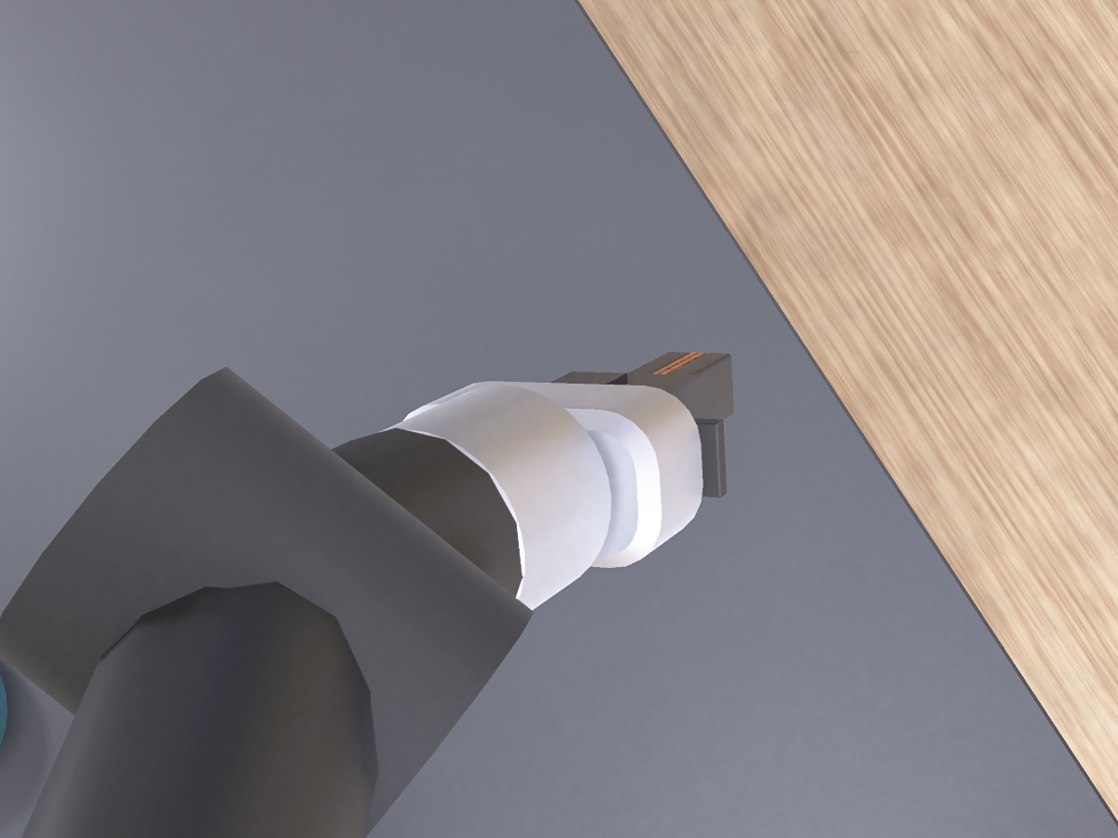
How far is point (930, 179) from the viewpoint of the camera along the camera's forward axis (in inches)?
77.13

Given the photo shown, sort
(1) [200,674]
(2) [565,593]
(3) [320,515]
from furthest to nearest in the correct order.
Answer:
(2) [565,593] > (3) [320,515] > (1) [200,674]

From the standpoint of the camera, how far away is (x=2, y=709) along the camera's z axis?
1.013m

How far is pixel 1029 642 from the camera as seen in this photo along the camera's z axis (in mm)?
1959

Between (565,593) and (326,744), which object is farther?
(565,593)

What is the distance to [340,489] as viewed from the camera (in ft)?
1.510

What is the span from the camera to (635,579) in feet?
3.352

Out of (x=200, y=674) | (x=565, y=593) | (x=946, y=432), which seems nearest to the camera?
(x=200, y=674)

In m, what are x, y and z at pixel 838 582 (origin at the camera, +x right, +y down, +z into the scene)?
(0.139, 0.081, 1.022)

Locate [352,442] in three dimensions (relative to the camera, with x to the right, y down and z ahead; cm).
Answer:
(-5.3, 0.6, 53.0)

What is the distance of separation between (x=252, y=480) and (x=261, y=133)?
0.600m

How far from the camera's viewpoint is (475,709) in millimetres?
1022

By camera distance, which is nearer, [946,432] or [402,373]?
[402,373]

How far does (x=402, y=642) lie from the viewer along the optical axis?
0.443m

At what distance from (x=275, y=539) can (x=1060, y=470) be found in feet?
5.281

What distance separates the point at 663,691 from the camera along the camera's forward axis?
1.022m

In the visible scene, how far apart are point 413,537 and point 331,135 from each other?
587mm

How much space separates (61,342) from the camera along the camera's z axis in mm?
1022

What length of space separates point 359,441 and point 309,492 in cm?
7.2

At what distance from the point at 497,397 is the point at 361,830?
7.12 inches

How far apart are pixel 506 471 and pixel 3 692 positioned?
564 mm

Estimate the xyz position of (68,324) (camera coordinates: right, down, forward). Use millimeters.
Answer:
(-244, -47, 1022)
